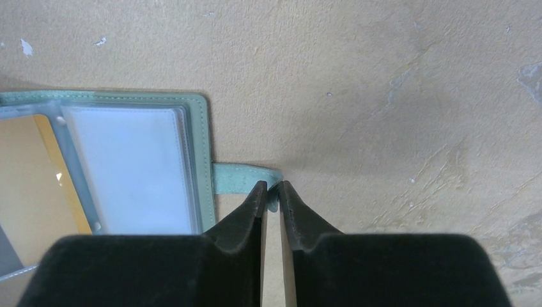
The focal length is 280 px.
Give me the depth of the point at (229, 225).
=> about 8.6 centimeters
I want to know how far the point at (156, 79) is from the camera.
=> about 14.3 centimeters
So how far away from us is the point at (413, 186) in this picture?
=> about 17.8 centimeters
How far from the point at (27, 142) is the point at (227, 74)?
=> about 11.1 centimeters
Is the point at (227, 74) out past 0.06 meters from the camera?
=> yep
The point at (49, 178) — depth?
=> about 15.4 centimeters
